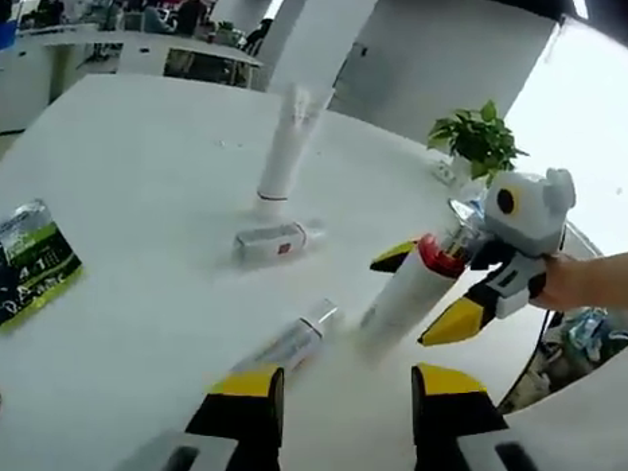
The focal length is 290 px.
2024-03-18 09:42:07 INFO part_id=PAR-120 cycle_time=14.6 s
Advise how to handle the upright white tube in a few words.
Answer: Grip gently around the middle; avoid squeezing.
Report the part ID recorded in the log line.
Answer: The part ID is PAR-120.
Is the slim bottle @ (293, 342) or is the small bottle @ (280, 242) the farther one from the camera?
Answer: The small bottle.
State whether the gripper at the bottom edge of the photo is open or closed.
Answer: The gripper is open.
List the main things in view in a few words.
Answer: White tubes, green and black packet, plant, grippers, table.
